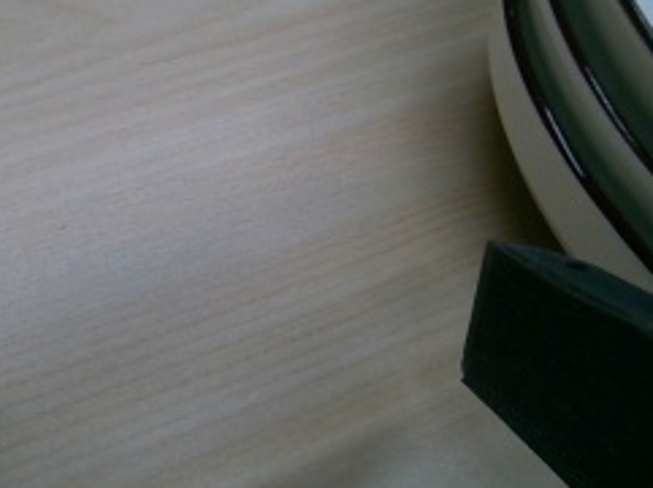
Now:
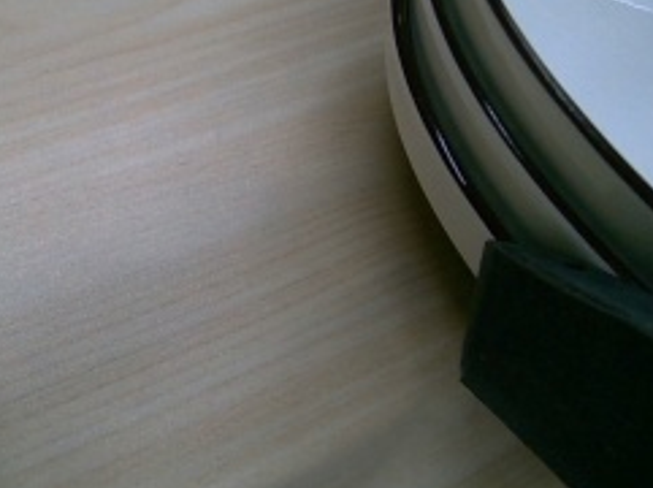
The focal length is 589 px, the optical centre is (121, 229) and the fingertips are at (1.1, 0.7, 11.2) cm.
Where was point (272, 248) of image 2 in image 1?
[367, 244]
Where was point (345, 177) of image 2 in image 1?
[441, 176]
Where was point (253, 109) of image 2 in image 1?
[348, 105]
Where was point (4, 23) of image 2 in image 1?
[99, 15]
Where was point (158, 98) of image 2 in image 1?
[251, 93]
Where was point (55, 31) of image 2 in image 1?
[149, 24]
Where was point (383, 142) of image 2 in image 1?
[482, 140]
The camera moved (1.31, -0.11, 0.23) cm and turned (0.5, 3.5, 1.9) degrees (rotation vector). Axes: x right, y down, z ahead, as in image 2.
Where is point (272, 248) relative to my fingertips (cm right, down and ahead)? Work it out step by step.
In image 1: (367, 244)
Lens distortion: small
With the camera's turn undone = (367, 244) rotated by (-0.5, -3.5, -1.9) degrees = (326, 241)
Disparity in x = 326 - 272 = 54 px
Pixels from centre = 326 - 121 = 205 px
Depth = (focal length * move right - pixels from centre * move ahead) / disparity = (589 * 1.31 - 205 * 0.23) / 54 = (771.59 - 47.15) / 54 = 724.44 / 54 = 13.4 cm
Right of the camera = (x - centre x) * depth / focal length = (272 - 121) * 13.4 / 589 = 3.4 cm
Down from the camera = (y - centre y) * depth / focal length = (248 - 229) * 13.4 / 589 = 0.4 cm
From the fingertips = (right, down, depth) - fingertips = (3.4, 0.4, 13.4) - (1.1, 0.7, 11.2) = (2.3, -0.3, 2.2) cm
Would the fingertips close on that exact spot? no
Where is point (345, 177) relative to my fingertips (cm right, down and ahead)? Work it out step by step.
In image 1: (441, 176)
Lens distortion: small
With the camera's turn undone = (441, 176) rotated by (-0.5, -3.5, -1.9) degrees = (394, 173)
Disparity in x = 394 - 345 = 49 px
Pixels from centre = 394 - 121 = 273 px
Depth = (focal length * move right - pixels from centre * move ahead) / disparity = (589 * 1.31 - 273 * 0.23) / 49 = (771.59 - 62.79) / 49 = 708.8 / 49 = 14.5 cm
Right of the camera = (x - centre x) * depth / focal length = (345 - 121) * 14.5 / 589 = 5.5 cm
Down from the camera = (y - centre y) * depth / focal length = (177 - 229) * 14.5 / 589 = -1.3 cm
From the fingertips = (right, down, depth) - fingertips = (5.5, -1.3, 14.5) - (1.1, 0.7, 11.2) = (4.4, -2.0, 3.3) cm
Would the fingertips close on that exact spot? no
